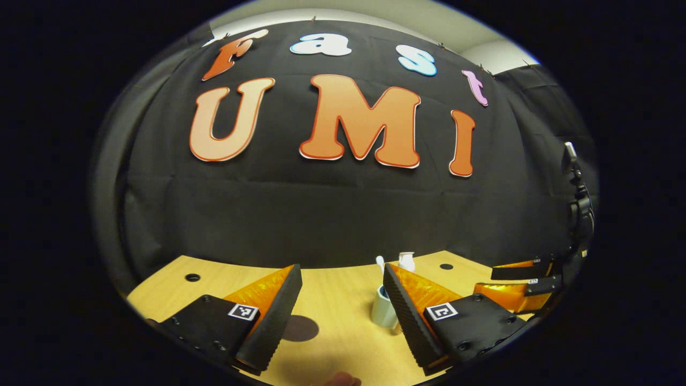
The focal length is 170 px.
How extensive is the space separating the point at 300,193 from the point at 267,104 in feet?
1.141

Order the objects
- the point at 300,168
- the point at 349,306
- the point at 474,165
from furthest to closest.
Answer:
the point at 474,165 → the point at 300,168 → the point at 349,306

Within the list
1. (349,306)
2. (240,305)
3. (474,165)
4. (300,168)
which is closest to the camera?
(240,305)

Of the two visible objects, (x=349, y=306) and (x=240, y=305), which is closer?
(x=240, y=305)

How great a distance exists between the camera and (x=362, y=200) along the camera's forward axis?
21.73 inches

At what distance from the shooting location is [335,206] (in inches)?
21.07

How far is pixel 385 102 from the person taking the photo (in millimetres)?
501

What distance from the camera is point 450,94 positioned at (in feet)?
1.819

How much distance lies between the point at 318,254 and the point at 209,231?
39.9 cm

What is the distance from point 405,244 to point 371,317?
37.5 centimetres

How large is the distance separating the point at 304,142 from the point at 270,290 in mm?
460

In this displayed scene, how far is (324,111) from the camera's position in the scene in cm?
46.5

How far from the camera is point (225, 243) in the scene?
0.466 meters

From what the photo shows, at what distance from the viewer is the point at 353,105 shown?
0.481 metres

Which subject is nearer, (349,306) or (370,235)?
(349,306)

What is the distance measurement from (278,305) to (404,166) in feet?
1.888

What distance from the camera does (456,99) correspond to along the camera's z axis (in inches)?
22.28

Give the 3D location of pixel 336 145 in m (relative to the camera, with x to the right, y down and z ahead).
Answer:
(-0.022, -0.179, 0.490)

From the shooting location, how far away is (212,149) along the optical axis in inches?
15.92

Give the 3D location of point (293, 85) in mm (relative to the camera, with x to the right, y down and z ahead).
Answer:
(-164, -417, 430)

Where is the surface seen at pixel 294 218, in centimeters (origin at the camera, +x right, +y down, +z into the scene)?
(-15.2, 7.3, 51.2)

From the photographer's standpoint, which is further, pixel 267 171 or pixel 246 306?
pixel 267 171

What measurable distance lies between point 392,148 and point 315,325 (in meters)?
0.623
